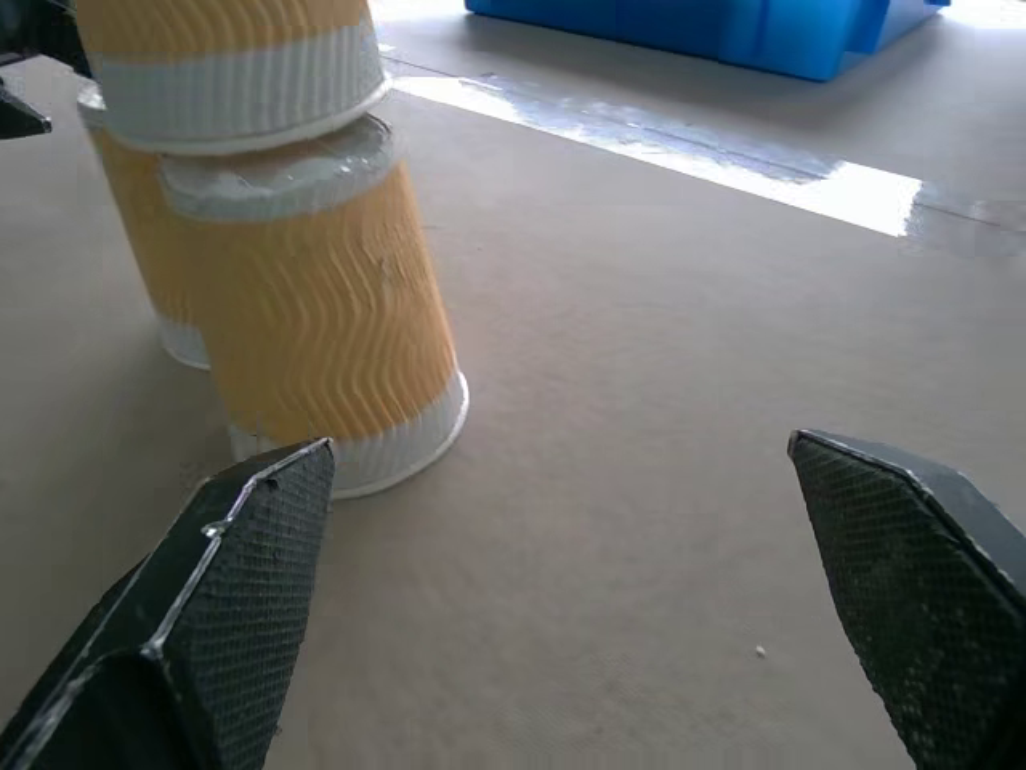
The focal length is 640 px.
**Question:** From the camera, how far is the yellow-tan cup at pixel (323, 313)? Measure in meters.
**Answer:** 0.143 m

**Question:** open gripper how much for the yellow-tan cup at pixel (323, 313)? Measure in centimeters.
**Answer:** 5.8 cm

